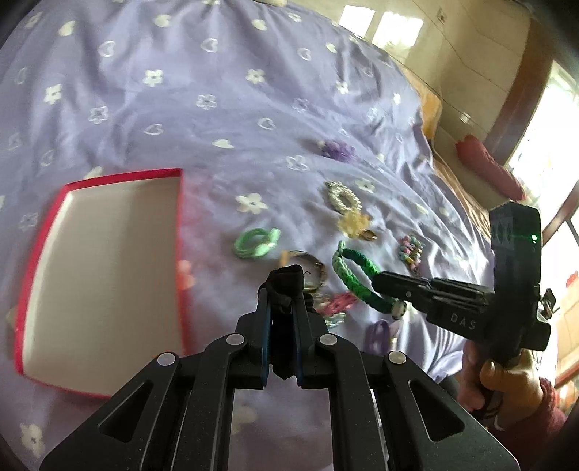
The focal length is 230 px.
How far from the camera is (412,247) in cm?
34.4

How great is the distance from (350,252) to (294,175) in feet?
0.69

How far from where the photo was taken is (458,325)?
0.358ft

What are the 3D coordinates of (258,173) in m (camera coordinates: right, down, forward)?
(-0.050, -0.099, 0.352)

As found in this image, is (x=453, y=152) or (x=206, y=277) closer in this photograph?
(x=206, y=277)

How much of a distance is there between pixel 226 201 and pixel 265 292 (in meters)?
0.21

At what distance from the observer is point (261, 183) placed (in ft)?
1.12

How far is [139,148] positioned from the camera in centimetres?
31.1

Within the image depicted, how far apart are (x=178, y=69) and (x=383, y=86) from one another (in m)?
0.61

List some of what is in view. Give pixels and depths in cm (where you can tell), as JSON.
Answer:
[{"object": "black scrunchie", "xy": [285, 282], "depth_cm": 12.3}, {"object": "light green hair tie", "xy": [256, 242]}, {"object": "red box", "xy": [180, 255], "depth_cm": 23.0}, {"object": "metal bracelet", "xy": [312, 262]}, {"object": "pink clip", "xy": [338, 304], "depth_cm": 23.4}]

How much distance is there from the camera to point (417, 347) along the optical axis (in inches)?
8.48

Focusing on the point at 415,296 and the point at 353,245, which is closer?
the point at 415,296

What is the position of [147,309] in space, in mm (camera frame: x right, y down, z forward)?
(-139, 72, 182)

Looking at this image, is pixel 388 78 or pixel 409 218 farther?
pixel 388 78

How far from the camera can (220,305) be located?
206 millimetres

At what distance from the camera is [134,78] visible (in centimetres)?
29.6

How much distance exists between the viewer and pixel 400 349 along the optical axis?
0.684 ft

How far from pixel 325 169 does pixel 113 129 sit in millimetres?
438
